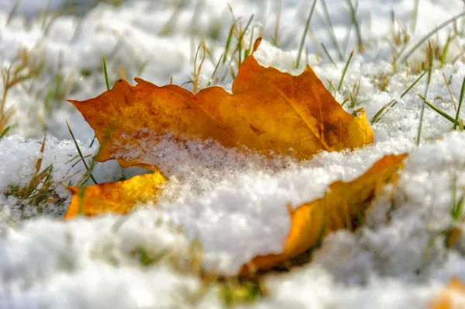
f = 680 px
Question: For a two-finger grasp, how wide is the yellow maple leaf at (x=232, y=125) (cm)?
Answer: My estimate is 10.3 centimetres.

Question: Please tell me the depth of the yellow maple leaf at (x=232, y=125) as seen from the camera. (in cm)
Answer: The camera is 22.5 centimetres from the yellow maple leaf at (x=232, y=125).

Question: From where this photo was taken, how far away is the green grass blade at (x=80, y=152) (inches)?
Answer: Its depth is about 9.2 inches.

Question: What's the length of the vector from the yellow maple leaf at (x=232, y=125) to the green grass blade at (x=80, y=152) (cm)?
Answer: About 5.4 centimetres apart.

